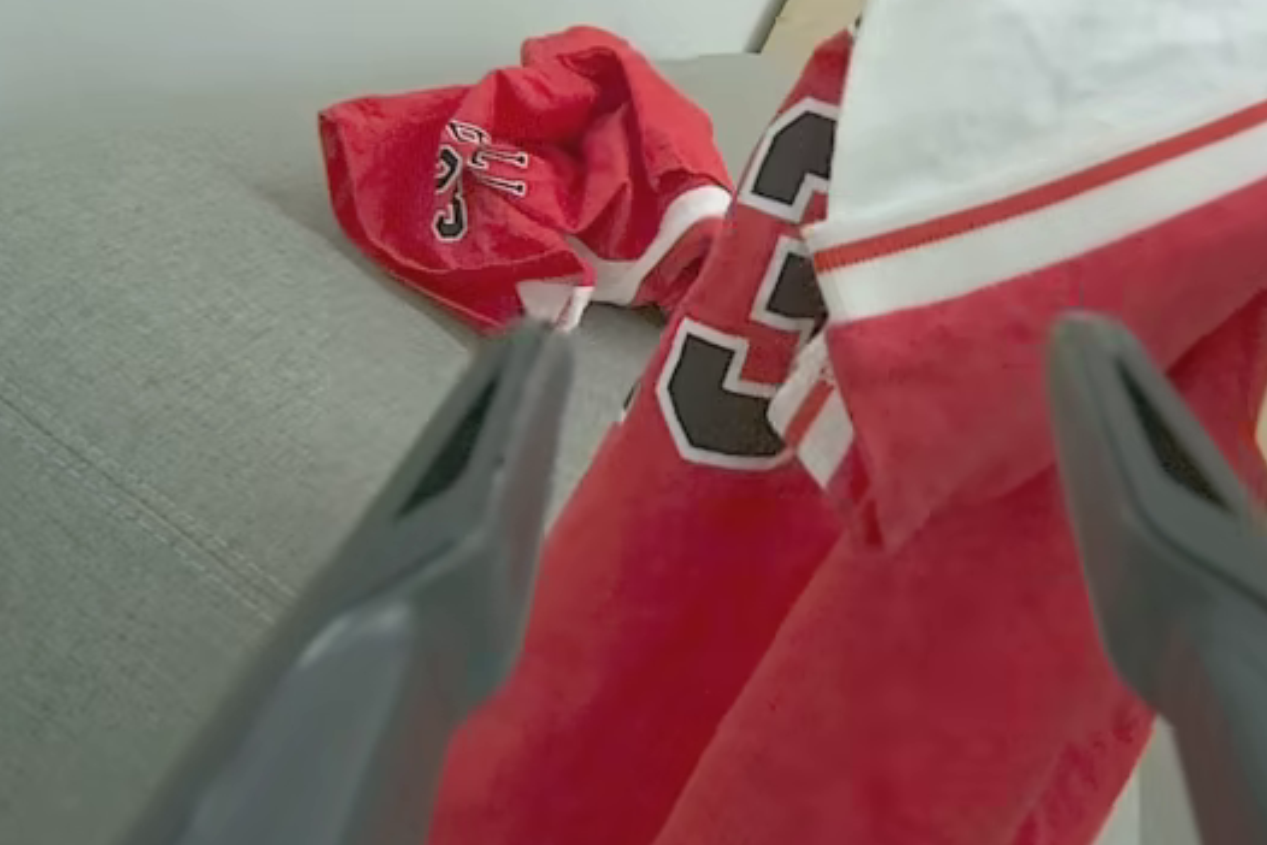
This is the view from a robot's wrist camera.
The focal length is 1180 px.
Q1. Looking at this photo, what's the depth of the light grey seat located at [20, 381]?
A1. 36 centimeters

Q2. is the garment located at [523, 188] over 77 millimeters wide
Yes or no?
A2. Yes

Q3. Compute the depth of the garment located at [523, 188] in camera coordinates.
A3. 45 centimeters

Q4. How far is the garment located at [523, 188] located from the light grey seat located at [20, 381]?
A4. 18 centimeters

